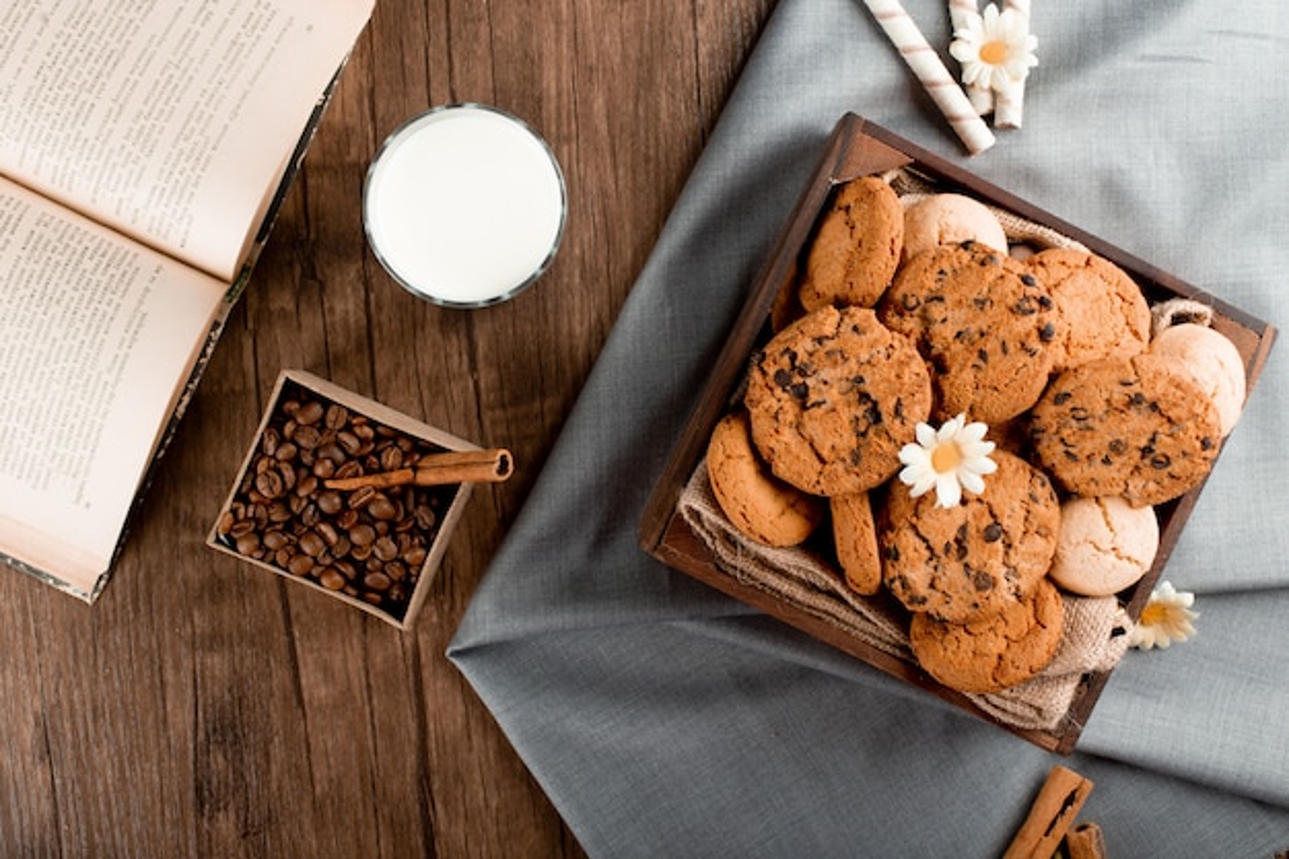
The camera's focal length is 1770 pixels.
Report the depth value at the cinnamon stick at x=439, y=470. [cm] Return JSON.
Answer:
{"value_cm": 70.5}
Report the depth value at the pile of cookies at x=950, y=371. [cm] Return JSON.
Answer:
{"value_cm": 63.8}
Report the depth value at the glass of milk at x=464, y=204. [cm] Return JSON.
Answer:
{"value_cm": 72.3}
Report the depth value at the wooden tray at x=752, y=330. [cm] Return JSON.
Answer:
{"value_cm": 67.1}
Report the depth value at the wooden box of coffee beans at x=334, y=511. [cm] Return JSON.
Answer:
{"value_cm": 73.3}
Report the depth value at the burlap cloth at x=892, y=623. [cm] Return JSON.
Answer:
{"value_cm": 67.3}
